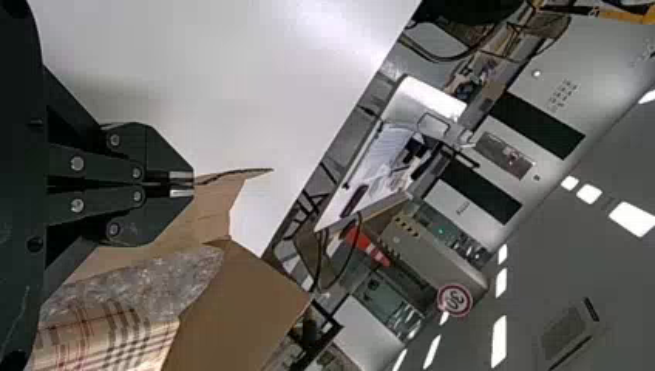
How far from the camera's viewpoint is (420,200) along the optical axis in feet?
32.11

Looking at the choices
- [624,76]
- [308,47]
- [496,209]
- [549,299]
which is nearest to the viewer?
[308,47]

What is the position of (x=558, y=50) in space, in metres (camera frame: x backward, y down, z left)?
(-7.834, -3.177, -5.458)

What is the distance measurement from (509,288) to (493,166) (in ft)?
12.71

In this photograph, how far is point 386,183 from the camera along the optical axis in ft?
4.96

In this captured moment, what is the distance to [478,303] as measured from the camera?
23.129ft

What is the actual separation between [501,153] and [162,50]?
979.4 cm

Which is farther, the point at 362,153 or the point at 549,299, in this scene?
the point at 549,299

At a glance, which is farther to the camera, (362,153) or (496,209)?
(496,209)

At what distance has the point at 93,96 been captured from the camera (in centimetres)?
23.1

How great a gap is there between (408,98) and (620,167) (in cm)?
651.1

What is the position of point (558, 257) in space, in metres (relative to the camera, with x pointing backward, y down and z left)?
(-5.136, 1.136, -3.574)

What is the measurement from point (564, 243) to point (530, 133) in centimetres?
399.4

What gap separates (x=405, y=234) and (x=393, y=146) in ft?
23.44

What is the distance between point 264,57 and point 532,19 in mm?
4273

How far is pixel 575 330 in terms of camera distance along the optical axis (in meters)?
3.38

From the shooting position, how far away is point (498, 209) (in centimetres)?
897.3

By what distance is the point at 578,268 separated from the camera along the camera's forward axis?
14.038ft

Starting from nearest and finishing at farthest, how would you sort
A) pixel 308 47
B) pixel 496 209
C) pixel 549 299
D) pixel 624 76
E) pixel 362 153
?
1. pixel 308 47
2. pixel 362 153
3. pixel 549 299
4. pixel 624 76
5. pixel 496 209

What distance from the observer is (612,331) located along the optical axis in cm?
292.6

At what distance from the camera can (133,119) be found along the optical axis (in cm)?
26.3

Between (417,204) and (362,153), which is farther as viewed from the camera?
(417,204)

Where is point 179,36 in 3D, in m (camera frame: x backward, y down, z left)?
(-0.253, -0.113, 0.113)
